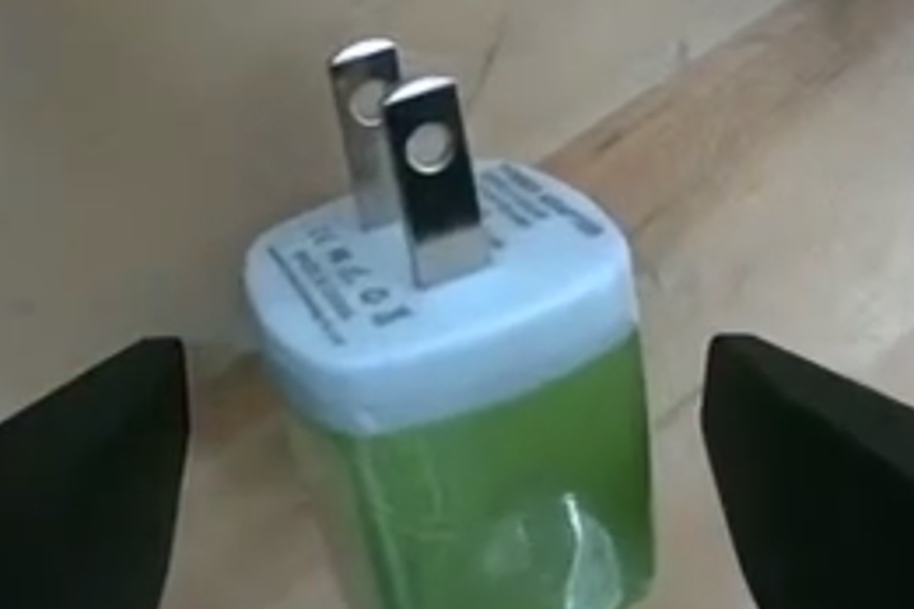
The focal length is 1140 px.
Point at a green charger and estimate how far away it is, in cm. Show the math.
Pixel: (439, 288)
Endpoints: (288, 404), (633, 289)
Apparent span = sqrt((633 - 288)^2 + (404 - 289)^2) = 364 px
Physical span ≈ 2.7 cm
Depth = focal length * physical span / apparent span = 1140 * 2.7 / 364 = 8.5 cm
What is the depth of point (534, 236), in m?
0.087
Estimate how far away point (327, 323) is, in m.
0.083
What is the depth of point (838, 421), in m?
0.084
